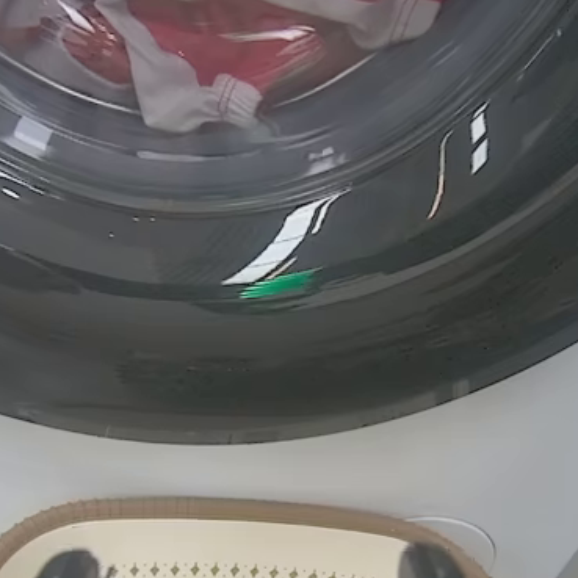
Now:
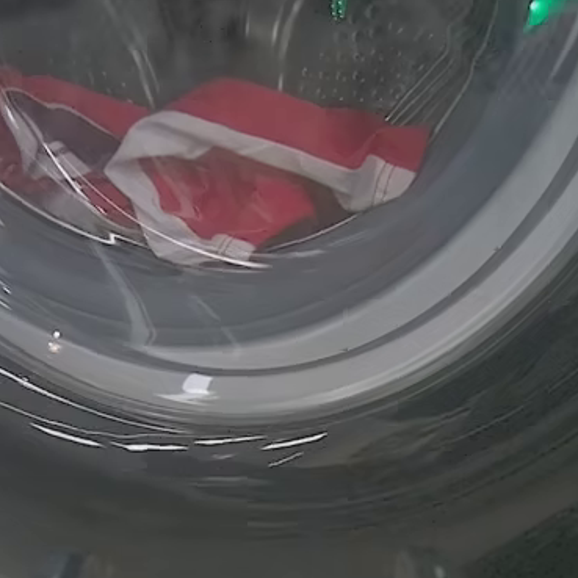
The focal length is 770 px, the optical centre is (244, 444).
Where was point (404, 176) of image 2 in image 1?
[429, 7]
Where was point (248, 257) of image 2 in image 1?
[253, 112]
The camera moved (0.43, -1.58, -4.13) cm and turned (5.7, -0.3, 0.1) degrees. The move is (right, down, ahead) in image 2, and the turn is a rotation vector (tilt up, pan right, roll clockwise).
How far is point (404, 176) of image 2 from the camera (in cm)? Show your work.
Same point in image 1: (429, 7)
Lens distortion: too large to triangulate
Depth ≈ 39.0 cm
